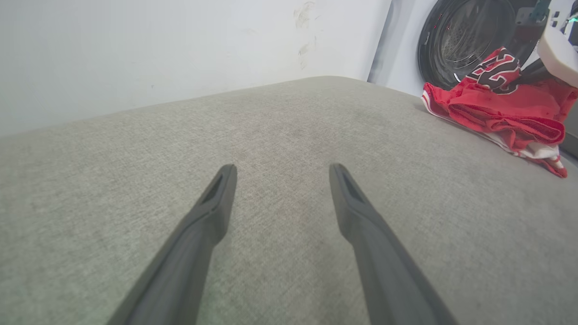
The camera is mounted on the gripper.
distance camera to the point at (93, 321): 88 mm
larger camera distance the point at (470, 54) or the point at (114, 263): the point at (470, 54)
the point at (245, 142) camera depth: 213 mm
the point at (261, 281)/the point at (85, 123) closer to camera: the point at (261, 281)
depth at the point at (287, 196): 159 mm
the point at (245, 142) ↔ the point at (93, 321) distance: 152 mm
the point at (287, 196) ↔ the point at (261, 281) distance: 60 mm
